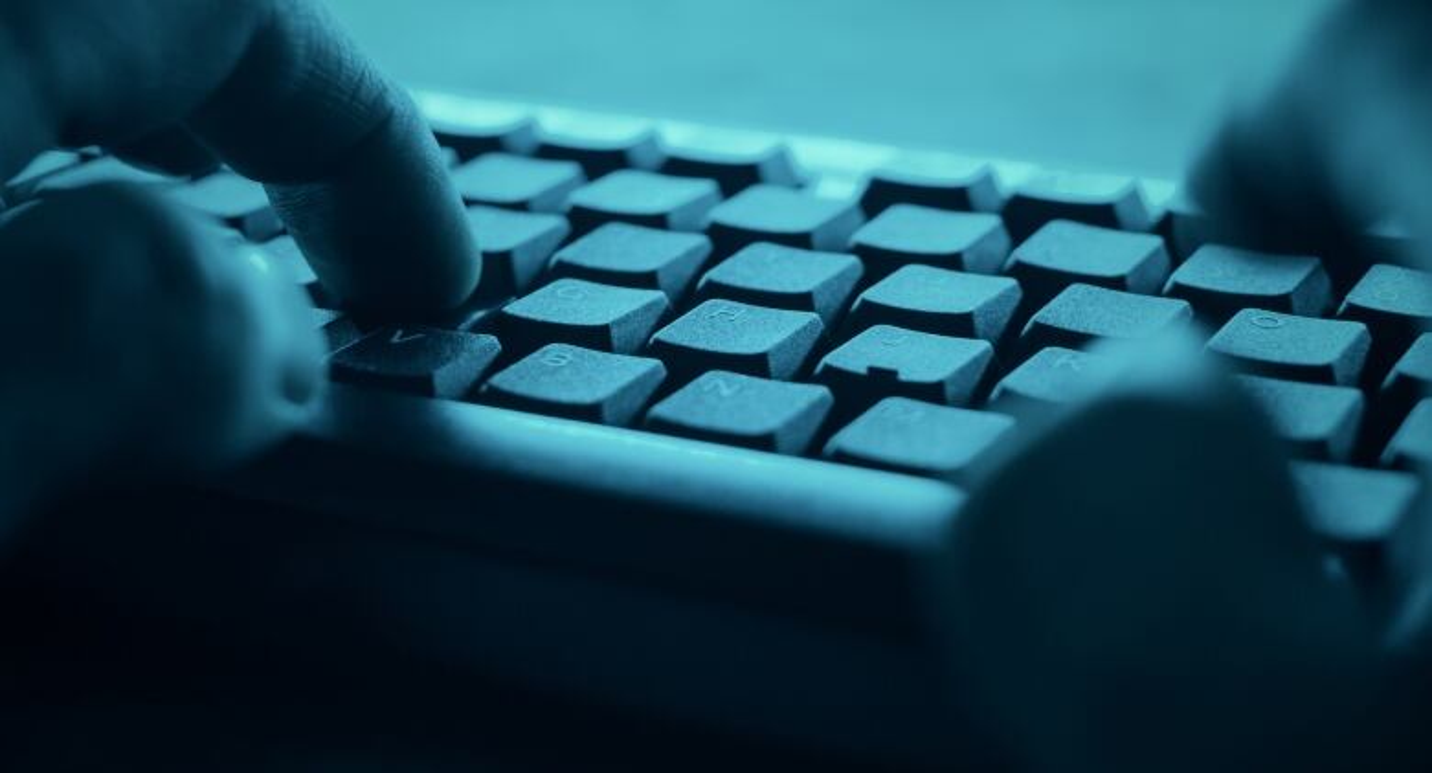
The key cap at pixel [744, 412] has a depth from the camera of 23.9 cm.
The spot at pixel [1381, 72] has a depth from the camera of 21.5 cm.
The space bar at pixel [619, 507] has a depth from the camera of 22.3 cm.
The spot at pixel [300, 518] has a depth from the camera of 23.4 cm.
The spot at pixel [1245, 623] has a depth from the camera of 19.4 cm.
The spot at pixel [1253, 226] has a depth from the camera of 23.1 cm.
